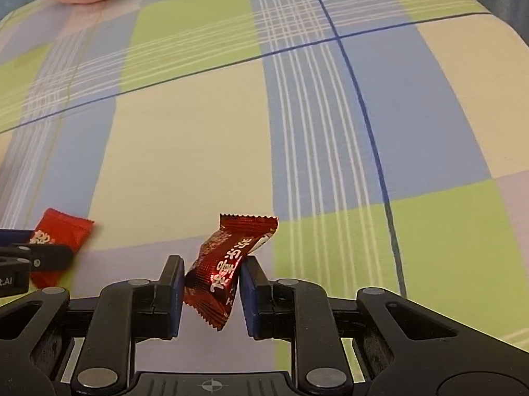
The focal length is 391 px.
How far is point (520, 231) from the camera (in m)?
0.175
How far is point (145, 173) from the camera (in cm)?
30.6
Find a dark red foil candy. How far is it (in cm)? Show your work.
Pixel: (227, 265)
Edges: (198, 313), (251, 215)
Size in the image = √((251 − 198)² + (313 − 215)²) = 111 px
Real size ≈ 4.3 cm
Depth = focal length × real size / size in the image = 391 × 4.3 / 111 = 15.1 cm
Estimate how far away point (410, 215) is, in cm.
21.2
